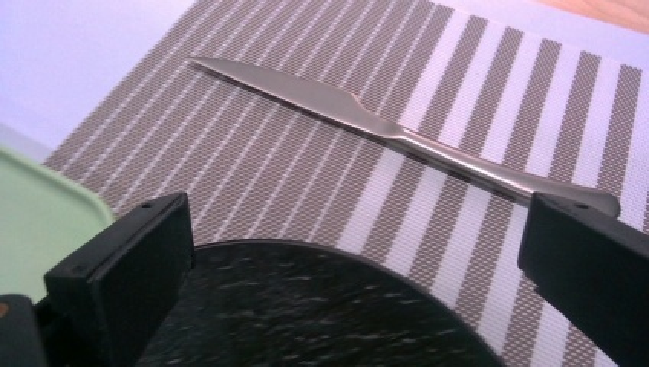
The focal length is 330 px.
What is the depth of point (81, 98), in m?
0.185
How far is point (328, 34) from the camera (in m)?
0.205
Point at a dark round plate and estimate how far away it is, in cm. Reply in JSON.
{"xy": [286, 303], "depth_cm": 12.4}
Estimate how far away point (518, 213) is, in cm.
15.8
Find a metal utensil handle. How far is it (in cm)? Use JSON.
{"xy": [519, 184], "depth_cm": 16.2}
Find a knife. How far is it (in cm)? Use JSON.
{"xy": [309, 95], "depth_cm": 18.3}
